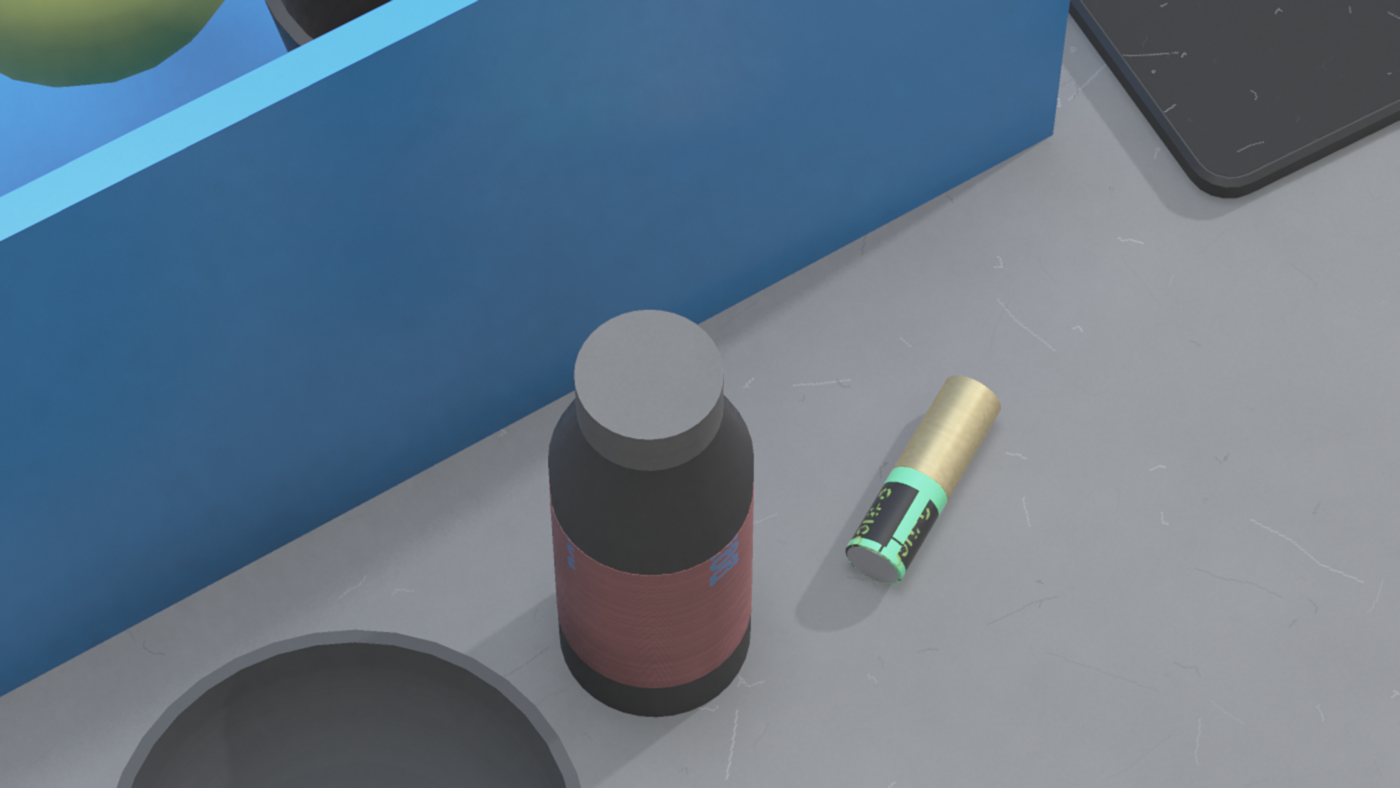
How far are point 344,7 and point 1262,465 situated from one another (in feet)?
0.778

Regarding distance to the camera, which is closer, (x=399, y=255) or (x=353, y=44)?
(x=353, y=44)

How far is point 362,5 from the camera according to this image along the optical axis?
1033 millimetres

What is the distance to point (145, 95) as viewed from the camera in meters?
1.052

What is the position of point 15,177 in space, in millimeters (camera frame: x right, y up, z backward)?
(-161, 51, -1040)

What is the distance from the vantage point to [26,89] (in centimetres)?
105.3

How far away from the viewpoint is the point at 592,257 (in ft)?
3.183

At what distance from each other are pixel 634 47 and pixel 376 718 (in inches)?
6.27

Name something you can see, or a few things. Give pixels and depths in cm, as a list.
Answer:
- bottle [652,518]: 89.9 cm

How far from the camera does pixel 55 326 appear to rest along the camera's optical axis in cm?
87.0

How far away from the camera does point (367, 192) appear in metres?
0.896

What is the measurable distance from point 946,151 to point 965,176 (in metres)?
0.017

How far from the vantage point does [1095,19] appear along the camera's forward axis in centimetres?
105.6

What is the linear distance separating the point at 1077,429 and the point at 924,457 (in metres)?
0.042

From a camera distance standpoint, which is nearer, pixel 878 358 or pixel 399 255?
pixel 399 255

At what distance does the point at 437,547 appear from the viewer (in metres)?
0.995

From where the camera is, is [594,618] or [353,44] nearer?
[353,44]

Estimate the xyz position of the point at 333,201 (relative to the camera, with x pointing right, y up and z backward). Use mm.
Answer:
(-74, 39, -892)
